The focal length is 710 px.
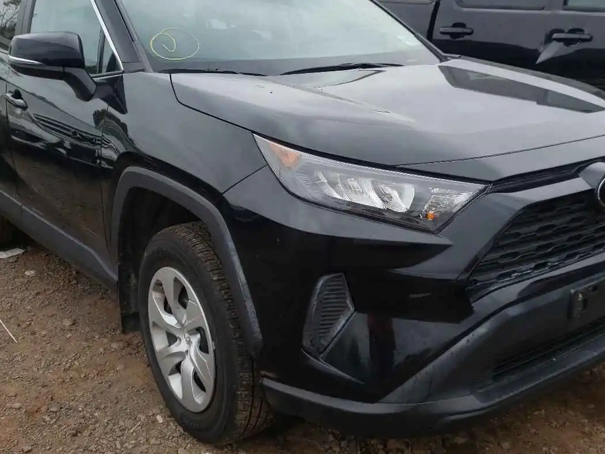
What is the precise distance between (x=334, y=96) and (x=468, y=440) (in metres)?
1.34

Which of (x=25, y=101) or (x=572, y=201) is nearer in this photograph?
(x=572, y=201)

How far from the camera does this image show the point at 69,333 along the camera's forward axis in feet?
11.7

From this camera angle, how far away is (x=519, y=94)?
8.45 feet

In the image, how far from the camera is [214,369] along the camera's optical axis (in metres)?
2.35

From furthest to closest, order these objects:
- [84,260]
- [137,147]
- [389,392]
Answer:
[84,260] → [137,147] → [389,392]

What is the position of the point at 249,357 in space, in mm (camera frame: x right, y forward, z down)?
(-163, 2201, 400)

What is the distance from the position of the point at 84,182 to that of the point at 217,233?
0.99 metres

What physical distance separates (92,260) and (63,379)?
0.55m

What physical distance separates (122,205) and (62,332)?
1.26 m

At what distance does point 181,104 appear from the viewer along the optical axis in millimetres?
2375

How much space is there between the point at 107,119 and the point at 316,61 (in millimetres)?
853

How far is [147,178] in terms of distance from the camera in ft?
8.04

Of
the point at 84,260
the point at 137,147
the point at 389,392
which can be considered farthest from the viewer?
the point at 84,260

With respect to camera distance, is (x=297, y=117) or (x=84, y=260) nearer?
(x=297, y=117)

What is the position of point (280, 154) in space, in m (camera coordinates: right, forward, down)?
(-0.06, 2.05, -0.21)

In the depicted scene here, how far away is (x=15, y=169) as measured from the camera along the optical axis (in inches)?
142

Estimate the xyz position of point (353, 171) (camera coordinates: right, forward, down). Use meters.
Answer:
(0.14, 1.97, -0.15)

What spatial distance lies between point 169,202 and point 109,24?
2.73 ft

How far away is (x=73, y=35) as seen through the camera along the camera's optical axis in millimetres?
2801

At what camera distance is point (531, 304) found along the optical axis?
6.56 feet

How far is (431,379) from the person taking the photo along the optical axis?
6.37 feet

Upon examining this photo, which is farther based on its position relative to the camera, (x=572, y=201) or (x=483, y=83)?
(x=483, y=83)
